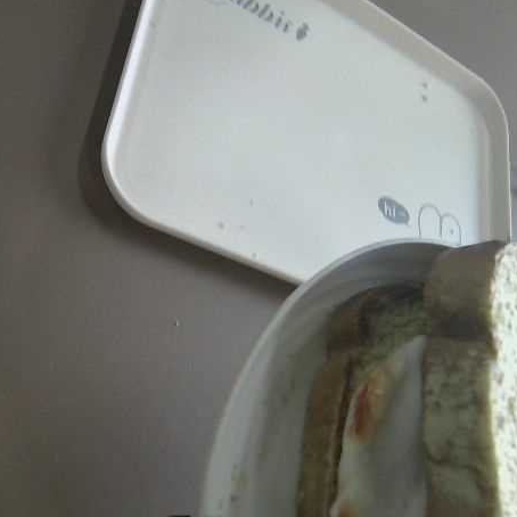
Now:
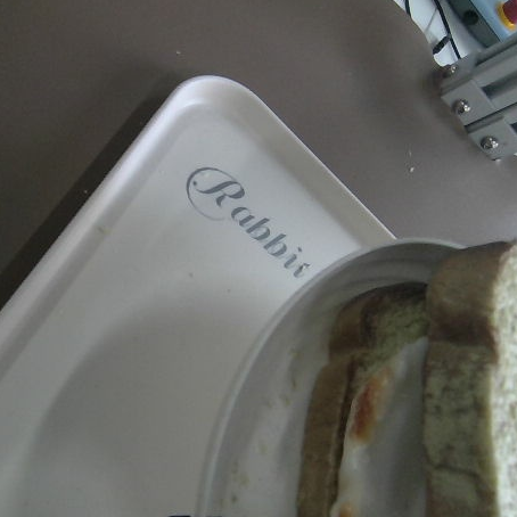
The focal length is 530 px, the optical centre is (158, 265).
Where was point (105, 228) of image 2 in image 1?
[156, 29]
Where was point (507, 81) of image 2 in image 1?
out of view
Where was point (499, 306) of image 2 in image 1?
moved
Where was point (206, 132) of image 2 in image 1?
out of view
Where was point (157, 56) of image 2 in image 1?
out of view
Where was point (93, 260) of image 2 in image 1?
[156, 50]
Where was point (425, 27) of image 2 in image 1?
out of view
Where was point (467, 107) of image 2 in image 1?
out of view
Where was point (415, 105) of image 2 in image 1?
out of view
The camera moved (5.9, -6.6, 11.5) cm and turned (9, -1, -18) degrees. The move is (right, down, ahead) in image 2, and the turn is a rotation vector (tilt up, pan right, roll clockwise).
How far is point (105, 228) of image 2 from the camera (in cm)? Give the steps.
Same point in image 1: (156, 29)
Lens distortion: small
With the camera's turn undone = (156, 29) rotated by (-9, 1, 18) degrees = (222, 133)
Parallax in x = 222 − 105 = 117 px
Pixels from centre = 222 − 158 = 64 px
Depth = (focal length × move right − pixels from centre × move ahead) / parallax = (530 × 5.9 − 64 × 11.5) / 117 = (3127 − 736) / 117 = 2391 / 117 = 20.4 cm
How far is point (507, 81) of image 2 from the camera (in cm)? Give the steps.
Same point in image 1: out of view, so can't triangulate
Depth by eye ≈ 32.4 cm
